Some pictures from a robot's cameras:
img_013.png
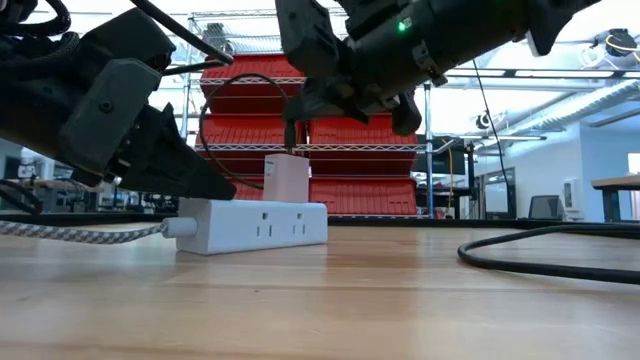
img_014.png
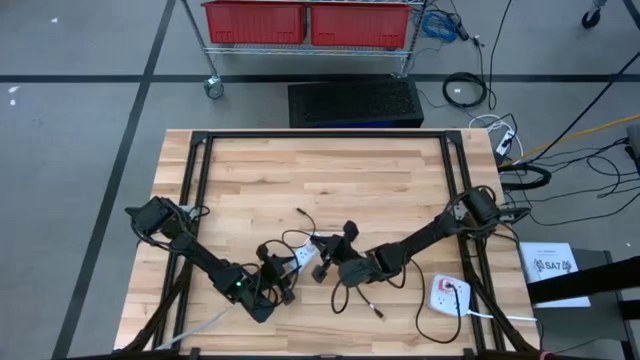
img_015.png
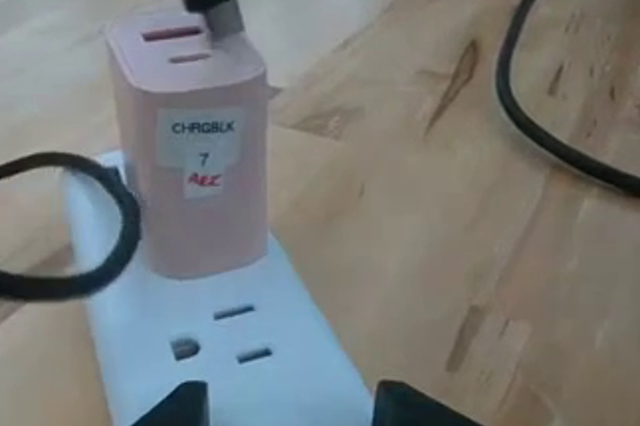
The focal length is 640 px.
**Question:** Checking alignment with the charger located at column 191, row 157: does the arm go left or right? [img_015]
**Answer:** left

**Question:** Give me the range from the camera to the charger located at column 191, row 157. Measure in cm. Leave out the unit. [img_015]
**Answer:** 12.4

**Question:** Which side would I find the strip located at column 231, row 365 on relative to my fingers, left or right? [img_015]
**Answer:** left

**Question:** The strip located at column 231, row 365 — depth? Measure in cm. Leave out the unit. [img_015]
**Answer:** 12.2

